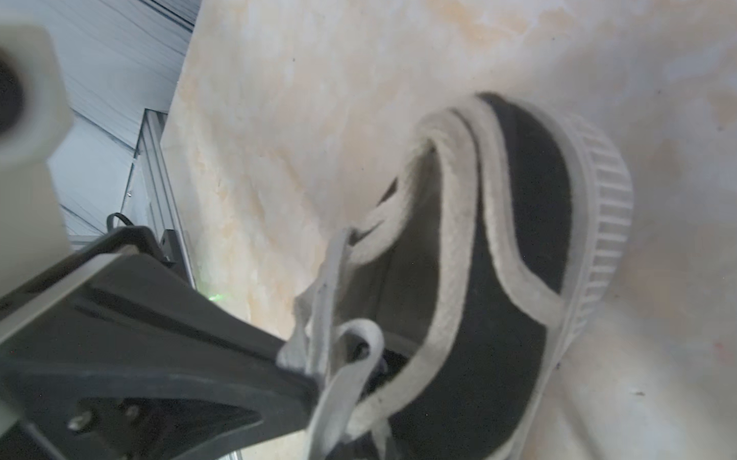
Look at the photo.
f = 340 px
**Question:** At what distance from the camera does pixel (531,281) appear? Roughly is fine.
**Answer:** ~8 cm.

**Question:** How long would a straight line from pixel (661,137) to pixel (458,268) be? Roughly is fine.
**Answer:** ~9 cm.

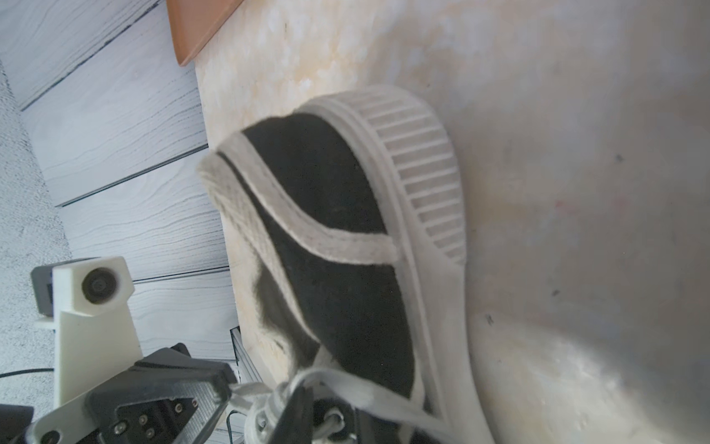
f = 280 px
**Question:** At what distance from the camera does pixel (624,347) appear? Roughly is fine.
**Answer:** ~8 cm.

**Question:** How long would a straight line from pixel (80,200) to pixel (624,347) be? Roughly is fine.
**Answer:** ~62 cm.

